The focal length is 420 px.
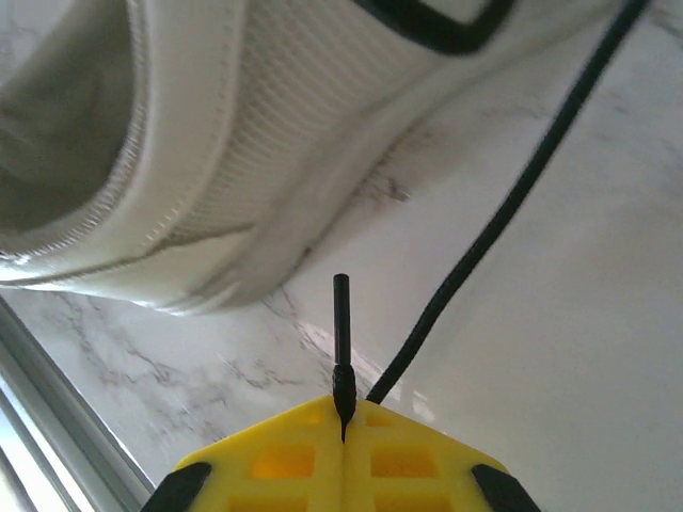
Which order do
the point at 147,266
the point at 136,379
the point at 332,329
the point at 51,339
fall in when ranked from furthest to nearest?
1. the point at 51,339
2. the point at 136,379
3. the point at 332,329
4. the point at 147,266

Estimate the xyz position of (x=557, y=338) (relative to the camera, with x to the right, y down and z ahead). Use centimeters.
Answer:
(5.3, 1.9, 10.2)

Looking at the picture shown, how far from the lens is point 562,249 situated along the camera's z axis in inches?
4.00

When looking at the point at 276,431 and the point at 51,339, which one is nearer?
the point at 276,431

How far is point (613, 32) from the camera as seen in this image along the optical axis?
0.098m

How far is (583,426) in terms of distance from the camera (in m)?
0.098

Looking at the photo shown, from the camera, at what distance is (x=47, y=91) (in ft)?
0.339

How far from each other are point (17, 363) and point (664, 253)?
1.023ft

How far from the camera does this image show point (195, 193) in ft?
0.275

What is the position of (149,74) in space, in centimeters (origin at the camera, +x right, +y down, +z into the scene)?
(-3.1, -3.0, 6.7)

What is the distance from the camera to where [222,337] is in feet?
0.521

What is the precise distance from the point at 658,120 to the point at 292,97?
0.267 ft

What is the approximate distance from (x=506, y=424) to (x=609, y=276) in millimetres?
44

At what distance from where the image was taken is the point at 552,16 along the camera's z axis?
0.104 m

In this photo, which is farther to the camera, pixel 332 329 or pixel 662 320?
pixel 332 329

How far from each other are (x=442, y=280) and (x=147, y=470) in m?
0.155

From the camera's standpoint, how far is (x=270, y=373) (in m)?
0.146
